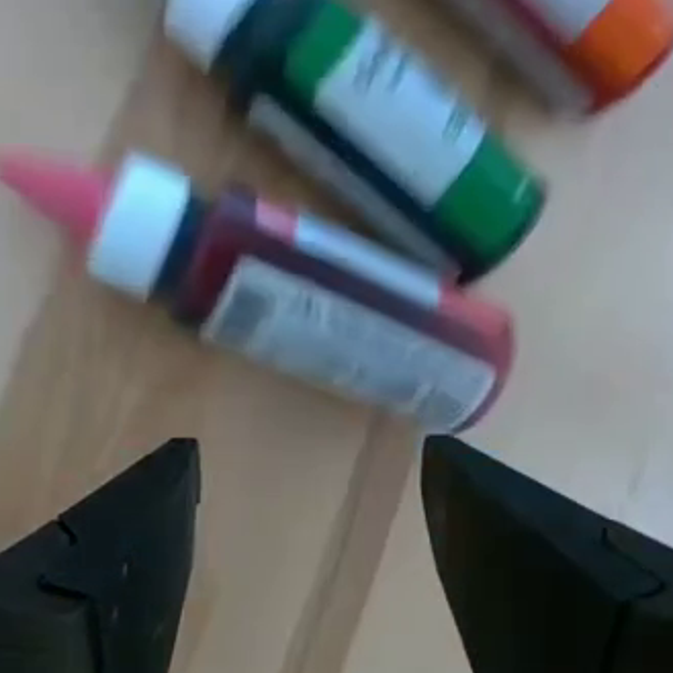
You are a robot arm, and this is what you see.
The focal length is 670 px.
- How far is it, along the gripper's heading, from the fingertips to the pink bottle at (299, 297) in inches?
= 1.4
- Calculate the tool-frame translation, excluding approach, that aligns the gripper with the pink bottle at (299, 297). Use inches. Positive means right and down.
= (0.0, -0.8)
